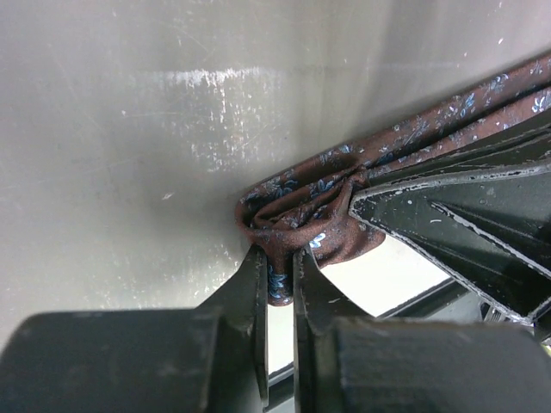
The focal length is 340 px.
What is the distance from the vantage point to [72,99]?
0.308ft

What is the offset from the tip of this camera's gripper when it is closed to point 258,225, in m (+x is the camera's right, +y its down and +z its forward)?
(-0.009, -0.012, -0.014)

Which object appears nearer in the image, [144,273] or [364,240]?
[144,273]

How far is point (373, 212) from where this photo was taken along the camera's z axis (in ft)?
0.478

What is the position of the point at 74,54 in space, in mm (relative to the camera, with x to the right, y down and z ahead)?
(-55, -41, 90)

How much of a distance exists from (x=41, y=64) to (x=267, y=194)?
0.087 meters

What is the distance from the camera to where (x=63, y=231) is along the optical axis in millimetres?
109

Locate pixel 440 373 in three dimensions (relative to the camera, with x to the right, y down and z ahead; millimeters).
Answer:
(14, 15, 30)

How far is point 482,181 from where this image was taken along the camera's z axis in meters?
0.117

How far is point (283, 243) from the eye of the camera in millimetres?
128

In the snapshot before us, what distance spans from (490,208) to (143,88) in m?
0.125

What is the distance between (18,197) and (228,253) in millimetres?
79

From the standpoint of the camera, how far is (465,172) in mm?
117

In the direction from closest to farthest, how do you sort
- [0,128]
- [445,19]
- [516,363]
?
1. [516,363]
2. [0,128]
3. [445,19]

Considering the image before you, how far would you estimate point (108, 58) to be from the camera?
94 mm

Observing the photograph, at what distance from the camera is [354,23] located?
131 mm

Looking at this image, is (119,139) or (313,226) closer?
(119,139)

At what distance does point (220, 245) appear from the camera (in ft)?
0.480

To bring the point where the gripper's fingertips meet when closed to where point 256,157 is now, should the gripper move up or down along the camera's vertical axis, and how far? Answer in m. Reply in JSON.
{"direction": "up", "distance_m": 0.039}

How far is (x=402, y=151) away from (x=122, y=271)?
144 mm

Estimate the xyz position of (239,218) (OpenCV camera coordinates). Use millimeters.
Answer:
(-17, 5, 139)

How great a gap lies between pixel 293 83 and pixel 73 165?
8.1 cm

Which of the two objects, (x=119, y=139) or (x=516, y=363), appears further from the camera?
(x=119, y=139)

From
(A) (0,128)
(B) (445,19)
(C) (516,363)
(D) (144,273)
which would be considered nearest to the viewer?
(C) (516,363)

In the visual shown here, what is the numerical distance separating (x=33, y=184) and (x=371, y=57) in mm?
134

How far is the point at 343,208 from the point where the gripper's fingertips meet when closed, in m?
0.033

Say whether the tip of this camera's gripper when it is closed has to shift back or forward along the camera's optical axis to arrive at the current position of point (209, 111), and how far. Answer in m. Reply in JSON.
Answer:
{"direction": "back", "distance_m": 0.033}
